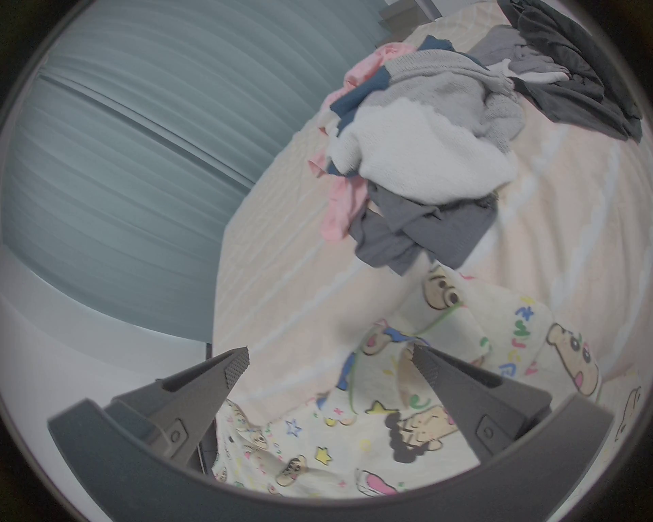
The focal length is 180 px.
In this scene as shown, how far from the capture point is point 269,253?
378 millimetres

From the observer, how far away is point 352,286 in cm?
19.3

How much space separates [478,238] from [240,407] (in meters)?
0.427

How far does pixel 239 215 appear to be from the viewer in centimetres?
81.3

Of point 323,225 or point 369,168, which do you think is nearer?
point 369,168

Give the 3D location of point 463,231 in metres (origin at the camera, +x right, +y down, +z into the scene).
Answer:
(0.115, -0.025, 0.123)

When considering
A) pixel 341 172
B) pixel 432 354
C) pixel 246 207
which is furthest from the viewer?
pixel 246 207

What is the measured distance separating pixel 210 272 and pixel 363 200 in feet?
4.680

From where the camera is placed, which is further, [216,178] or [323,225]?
[216,178]

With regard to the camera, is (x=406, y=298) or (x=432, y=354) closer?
(x=432, y=354)

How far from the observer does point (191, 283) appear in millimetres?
1208

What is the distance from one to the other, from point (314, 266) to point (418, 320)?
0.159 metres

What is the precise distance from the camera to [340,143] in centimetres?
15.7

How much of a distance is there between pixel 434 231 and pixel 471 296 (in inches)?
2.31

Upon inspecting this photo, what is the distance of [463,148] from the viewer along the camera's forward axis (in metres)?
0.095

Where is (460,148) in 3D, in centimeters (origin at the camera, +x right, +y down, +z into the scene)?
(10.0, -8.4, 9.6)

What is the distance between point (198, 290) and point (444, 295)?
1652mm

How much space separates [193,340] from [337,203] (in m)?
2.062

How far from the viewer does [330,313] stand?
0.655 feet

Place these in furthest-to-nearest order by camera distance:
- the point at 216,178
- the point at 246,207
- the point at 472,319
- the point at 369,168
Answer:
the point at 216,178, the point at 246,207, the point at 369,168, the point at 472,319

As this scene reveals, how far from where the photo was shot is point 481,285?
0.350 ft

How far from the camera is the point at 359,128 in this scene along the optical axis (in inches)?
5.46

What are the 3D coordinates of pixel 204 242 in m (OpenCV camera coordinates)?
(-0.855, -0.133, 1.090)
